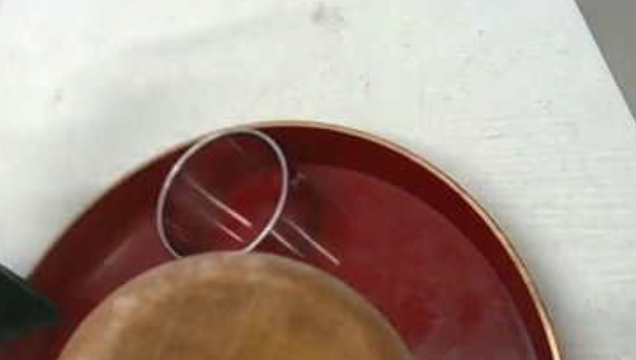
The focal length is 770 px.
the spot at (578, 180) range from camera: 0.322 m.
distance the spot at (538, 279) to the spot at (589, 307): 0.022 m.
the spot at (6, 235) z-depth: 0.463 m.
camera depth of the spot at (245, 57): 0.436 m.
the spot at (538, 279) z distance from camera: 0.310 m.
